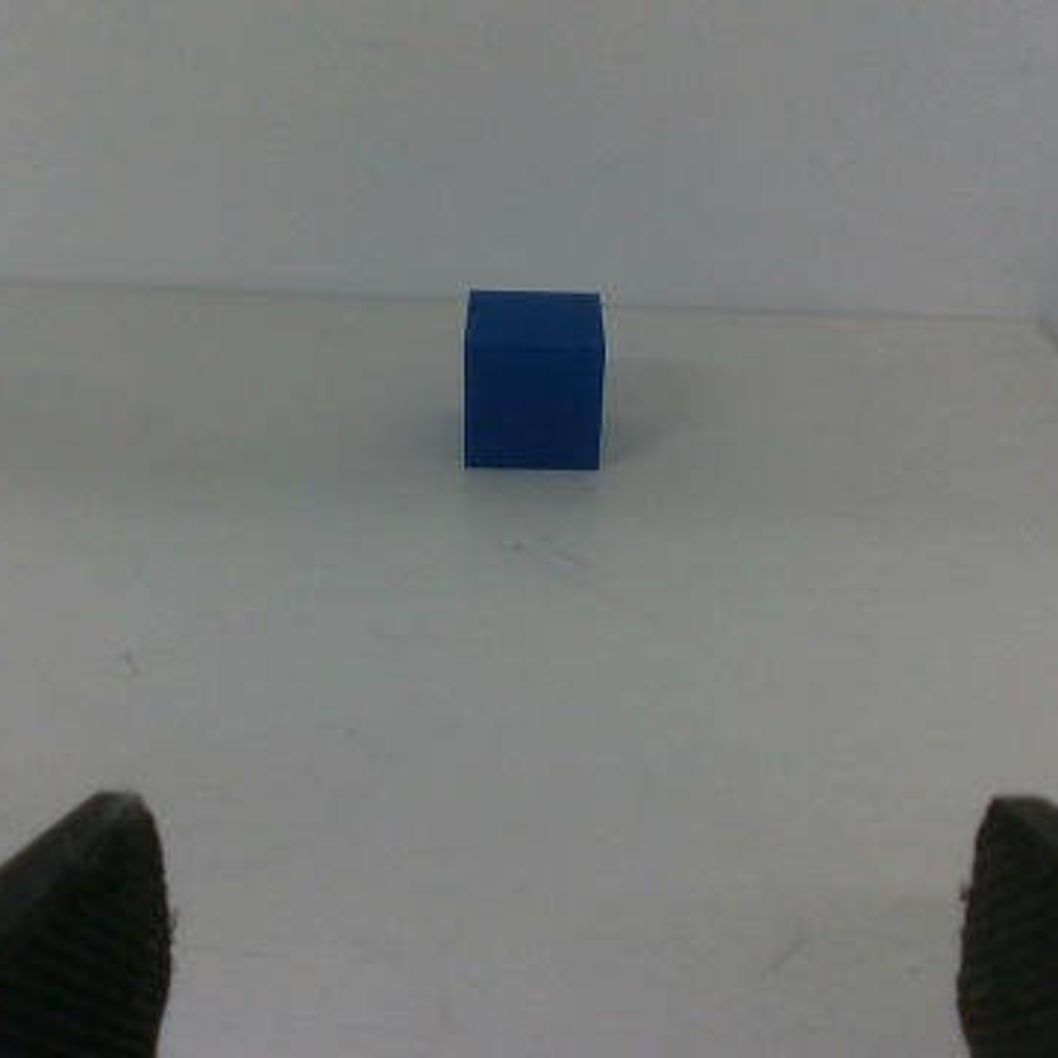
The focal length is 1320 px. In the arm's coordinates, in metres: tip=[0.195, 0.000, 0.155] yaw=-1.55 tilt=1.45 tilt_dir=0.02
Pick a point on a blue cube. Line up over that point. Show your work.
Blue cube: at (533, 377)
Where the gripper would land: below the picture
Offset right in the picture ≈ 0.005 m
Offset up in the picture ≈ 0.356 m
Picture right, in the arm's axes = (cos(yaw), sin(yaw)) = (cos(-1.55), sin(-1.55)) = (0.021, -1.000)
Picture up, in the arm's axes = (-sin(yaw), cos(yaw)) = (1.000, 0.021)
Move = offset right × picture right + offset up × picture up = 0.005 × (0.021, -1.000) + 0.356 × (1.000, 0.021) = (0.356, 0.002) m
New position = tip + move = (0.195, 0.000) + (0.356, 0.002) = (0.551, 0.002) m
Length of the move = √(0.356² + 0.002²) = 0.356 m
Lined up already (within 0.02 m)? 0.356 ≥ 0.02, so no
